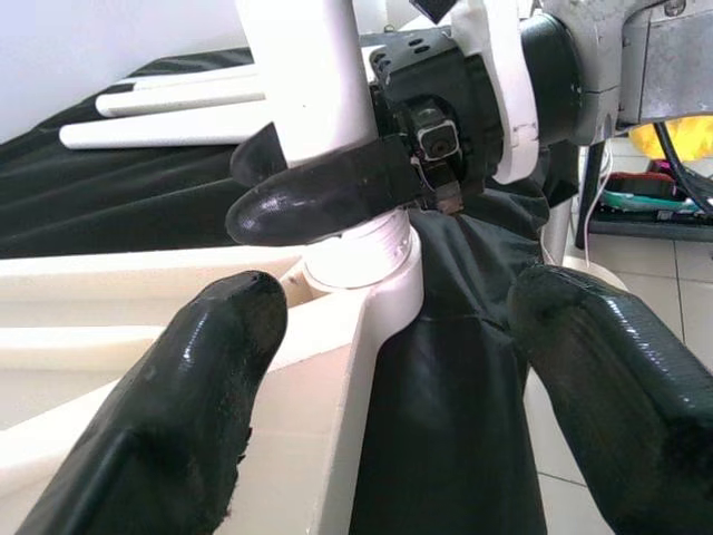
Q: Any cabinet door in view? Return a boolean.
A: False
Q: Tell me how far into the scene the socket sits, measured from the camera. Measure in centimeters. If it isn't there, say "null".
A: About 21.4 cm
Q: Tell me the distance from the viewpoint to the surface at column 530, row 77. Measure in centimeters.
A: About 14.6 cm
